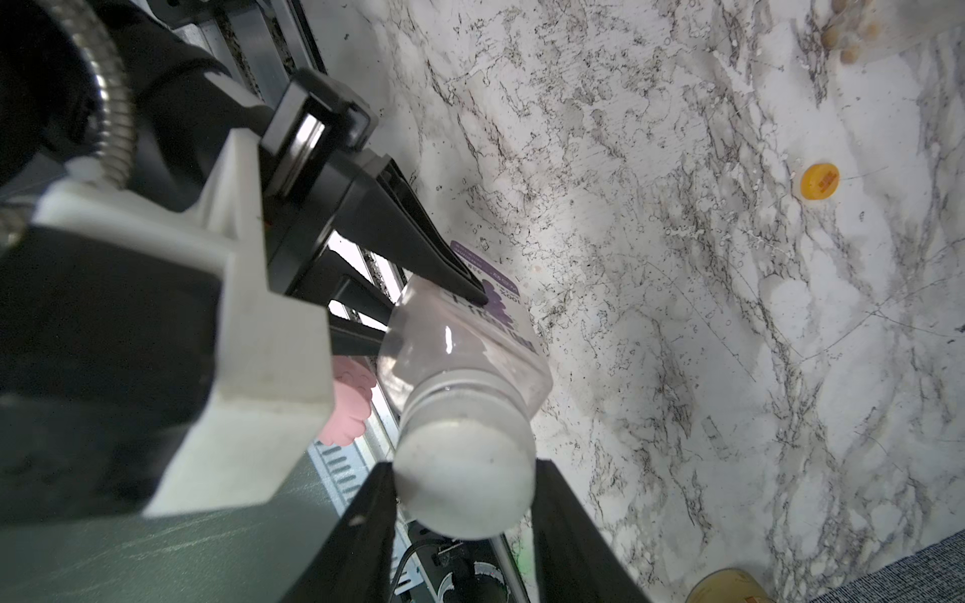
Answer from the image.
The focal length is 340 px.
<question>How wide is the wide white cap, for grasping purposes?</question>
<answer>0.036m</answer>
